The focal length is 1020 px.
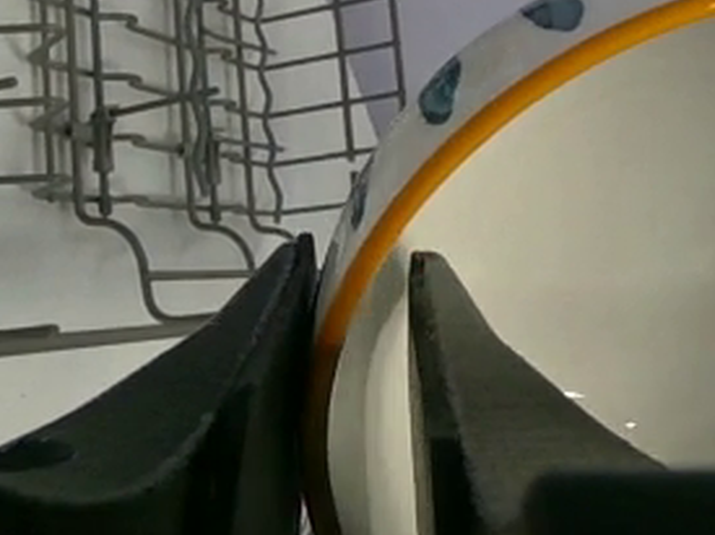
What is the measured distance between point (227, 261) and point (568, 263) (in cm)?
40.7

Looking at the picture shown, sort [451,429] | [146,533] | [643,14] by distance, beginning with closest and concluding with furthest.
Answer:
[146,533], [451,429], [643,14]

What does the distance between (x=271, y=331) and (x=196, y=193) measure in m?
0.43

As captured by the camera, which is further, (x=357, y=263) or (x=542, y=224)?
(x=542, y=224)

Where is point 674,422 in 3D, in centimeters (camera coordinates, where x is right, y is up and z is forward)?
(5.3, -2.6, 17.2)

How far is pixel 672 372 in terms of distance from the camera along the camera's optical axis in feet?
0.56

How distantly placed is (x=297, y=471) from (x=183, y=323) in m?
0.40

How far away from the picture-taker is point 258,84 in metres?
0.60

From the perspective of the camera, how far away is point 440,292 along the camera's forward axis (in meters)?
0.12

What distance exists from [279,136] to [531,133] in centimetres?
47.8

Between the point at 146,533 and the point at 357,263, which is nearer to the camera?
the point at 146,533

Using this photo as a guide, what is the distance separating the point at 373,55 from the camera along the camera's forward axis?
2.522 feet

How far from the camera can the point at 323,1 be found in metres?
0.69

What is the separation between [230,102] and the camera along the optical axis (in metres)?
0.56

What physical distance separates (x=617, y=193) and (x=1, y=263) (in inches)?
12.40

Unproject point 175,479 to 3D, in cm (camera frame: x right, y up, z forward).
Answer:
(-1.1, -1.3, 6.7)

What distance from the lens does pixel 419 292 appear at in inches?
4.83

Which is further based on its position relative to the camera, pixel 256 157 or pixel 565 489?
pixel 256 157

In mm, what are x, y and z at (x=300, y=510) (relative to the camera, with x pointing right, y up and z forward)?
(-7, -29, 128)

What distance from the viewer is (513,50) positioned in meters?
0.12

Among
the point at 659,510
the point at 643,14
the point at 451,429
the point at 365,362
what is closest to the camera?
the point at 659,510

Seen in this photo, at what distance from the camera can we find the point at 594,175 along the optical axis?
0.512 ft
